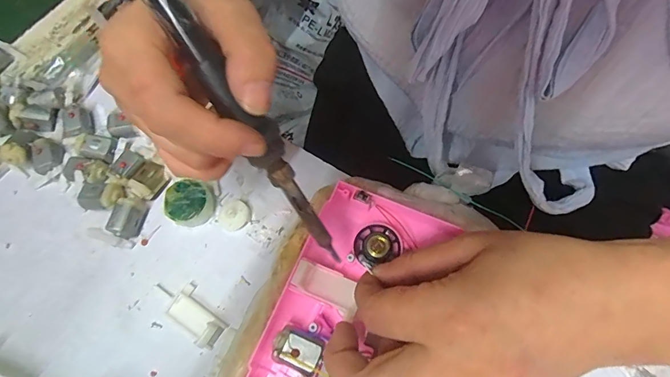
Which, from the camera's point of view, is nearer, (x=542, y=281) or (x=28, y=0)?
(x=542, y=281)

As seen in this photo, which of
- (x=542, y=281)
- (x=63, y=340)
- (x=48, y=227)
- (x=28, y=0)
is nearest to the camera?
(x=542, y=281)

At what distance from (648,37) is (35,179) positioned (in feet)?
1.318

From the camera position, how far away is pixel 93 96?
33.6cm

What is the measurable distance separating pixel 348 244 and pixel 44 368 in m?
0.215

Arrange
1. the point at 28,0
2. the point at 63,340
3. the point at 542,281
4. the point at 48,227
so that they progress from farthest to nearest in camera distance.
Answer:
the point at 28,0 > the point at 48,227 > the point at 63,340 > the point at 542,281

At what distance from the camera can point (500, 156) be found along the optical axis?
1.002ft

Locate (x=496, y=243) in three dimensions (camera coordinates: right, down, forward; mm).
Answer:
(74, 25, 177)

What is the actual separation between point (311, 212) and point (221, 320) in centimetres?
11.4

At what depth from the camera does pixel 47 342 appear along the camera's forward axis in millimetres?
258

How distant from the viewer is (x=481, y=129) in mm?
264

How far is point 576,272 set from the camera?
0.519 feet

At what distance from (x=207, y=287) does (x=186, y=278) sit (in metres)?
0.018

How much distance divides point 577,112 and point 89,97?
37.1 centimetres

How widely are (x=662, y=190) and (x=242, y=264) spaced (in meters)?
0.400

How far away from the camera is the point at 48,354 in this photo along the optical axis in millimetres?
255

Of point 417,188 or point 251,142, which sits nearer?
point 251,142

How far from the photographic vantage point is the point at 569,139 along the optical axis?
0.761 ft

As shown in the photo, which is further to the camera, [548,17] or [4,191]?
[4,191]

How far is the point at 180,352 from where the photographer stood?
25.1cm

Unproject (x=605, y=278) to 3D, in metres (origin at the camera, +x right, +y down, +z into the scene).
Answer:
(0.111, 0.037, 0.159)

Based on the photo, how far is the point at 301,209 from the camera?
0.648 ft

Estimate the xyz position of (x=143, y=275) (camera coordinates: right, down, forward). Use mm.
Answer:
(-136, 61, 273)
